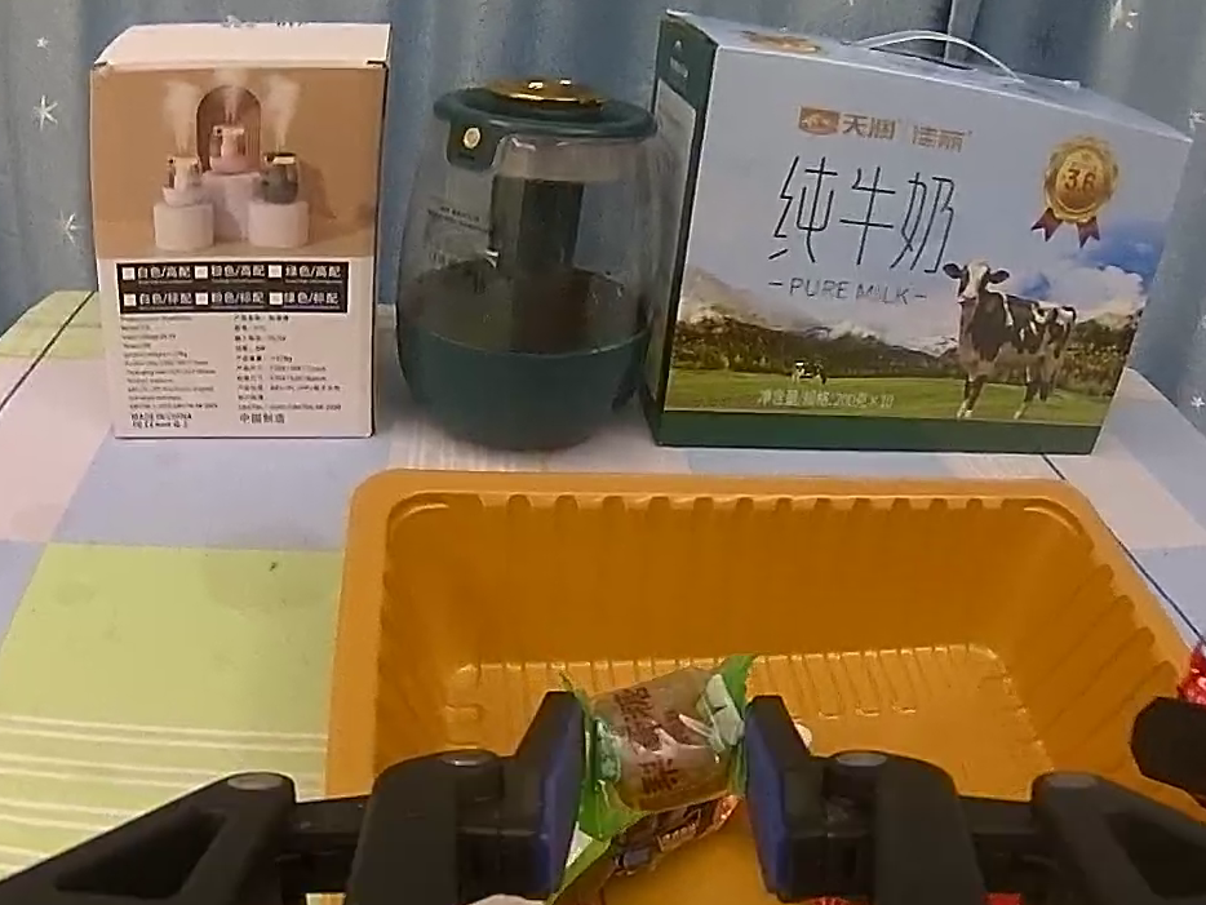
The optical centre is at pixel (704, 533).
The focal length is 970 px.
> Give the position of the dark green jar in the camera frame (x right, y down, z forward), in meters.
-0.059, -0.101, 0.410
